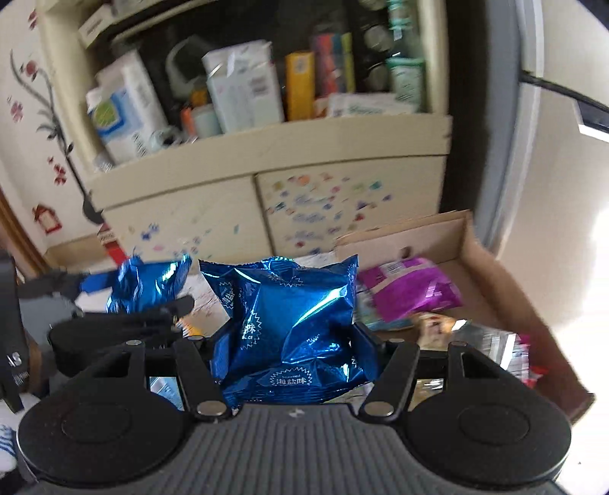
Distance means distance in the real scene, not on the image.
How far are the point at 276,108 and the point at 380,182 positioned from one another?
0.173m

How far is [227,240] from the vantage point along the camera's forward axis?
426 mm

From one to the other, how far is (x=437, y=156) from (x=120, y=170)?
458 millimetres

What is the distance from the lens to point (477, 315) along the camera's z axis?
11.38 inches

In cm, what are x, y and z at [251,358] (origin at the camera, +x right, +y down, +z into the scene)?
(-2.0, 4.5, 11.4)

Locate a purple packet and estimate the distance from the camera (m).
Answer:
[411, 290], 0.282 m

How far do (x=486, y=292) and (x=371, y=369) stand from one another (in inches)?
11.92

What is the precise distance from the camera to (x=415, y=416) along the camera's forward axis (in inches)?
1.95

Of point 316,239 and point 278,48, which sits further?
point 316,239

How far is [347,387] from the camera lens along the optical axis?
11.1 centimetres

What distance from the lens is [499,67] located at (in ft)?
0.764

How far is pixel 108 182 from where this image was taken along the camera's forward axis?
1.125 ft

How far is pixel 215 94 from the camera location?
0.279m

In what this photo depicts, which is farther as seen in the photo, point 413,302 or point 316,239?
point 316,239

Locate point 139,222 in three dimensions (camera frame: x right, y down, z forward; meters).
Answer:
(-0.255, -0.053, 0.396)

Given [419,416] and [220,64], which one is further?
[220,64]

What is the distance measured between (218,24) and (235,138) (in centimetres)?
19.3

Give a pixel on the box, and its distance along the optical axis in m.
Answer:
(506, 282), 0.259 m

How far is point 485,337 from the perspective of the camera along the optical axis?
0.619ft
